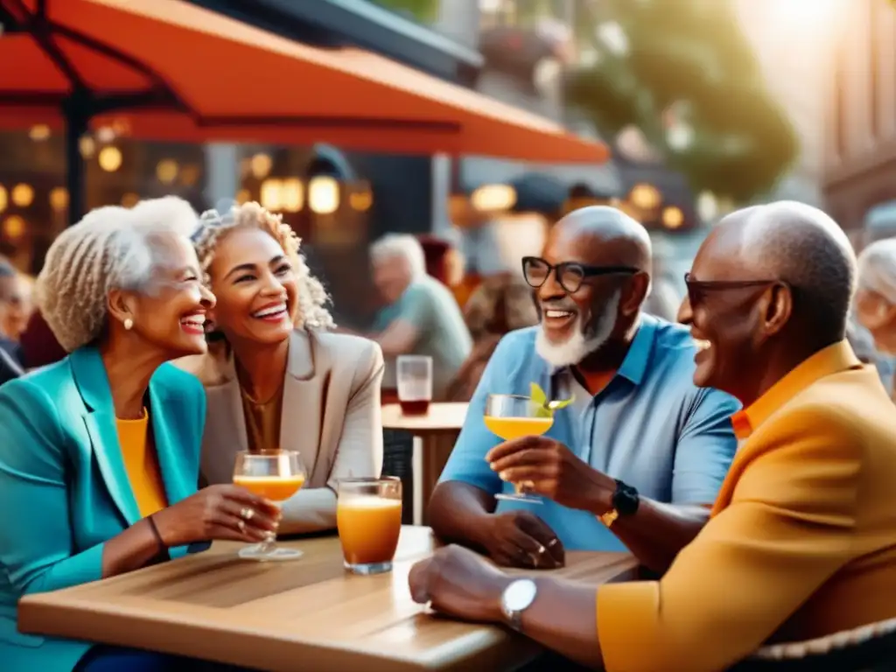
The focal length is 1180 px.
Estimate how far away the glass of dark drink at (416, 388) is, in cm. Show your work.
Opposite edges: (414, 355), (414, 415)
Real size ≈ 22.0 cm
Size in the image = 415 - 355 = 60 px
Distance = focal length * real size / size in the image = 1180 * 22.0 / 60 = 432.7 cm
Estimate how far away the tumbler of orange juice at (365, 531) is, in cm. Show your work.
Opposite edges: (369, 478), (369, 573)
Real size ≈ 16.4 cm
Size in the image = 573 - 478 = 95 px
Distance = focal length * real size / size in the image = 1180 * 16.4 / 95 = 203.7 cm
